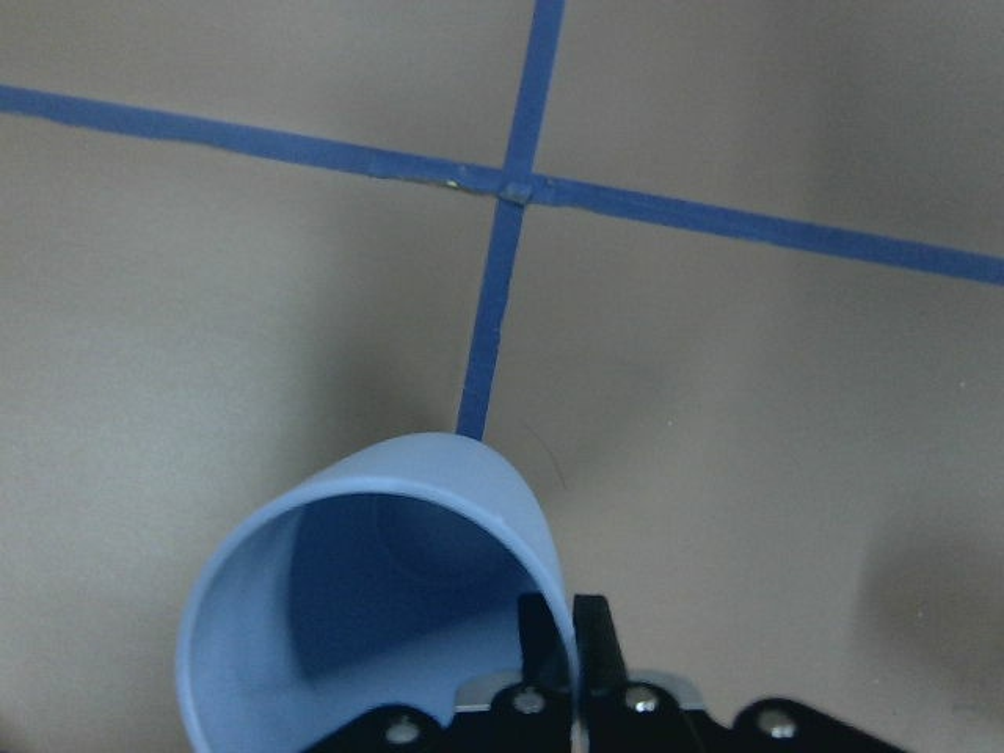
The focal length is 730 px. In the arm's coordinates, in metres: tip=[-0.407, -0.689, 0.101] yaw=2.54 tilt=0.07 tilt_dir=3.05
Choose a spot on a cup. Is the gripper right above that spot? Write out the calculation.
Cup: pixel (367, 589)
Going straight down, the gripper lands at: (524, 513)
Offset right in the image ≈ -0.051 m
Offset up in the image ≈ -0.009 m
Image right, in the arm's axes = (cos(yaw), sin(yaw)) = (cos(2.54), sin(2.54)) = (-0.824, 0.566)
Image up, in the arm's axes = (-sin(yaw), cos(yaw)) = (-0.566, -0.824)
Move = offset right · image right + offset up · image up = -0.051 · (-0.824, 0.566) + (-0.009) · (-0.566, -0.824) = (0.047, -0.021) m
New position = tip + move = (-0.407, -0.689) + (0.047, -0.021) = (-0.360, -0.710) m
Length of the move = √(0.047² + (-0.021)²) = 0.051 m
Lined up (within 0.02 m)? 0.051 ≥ 0.02, so no
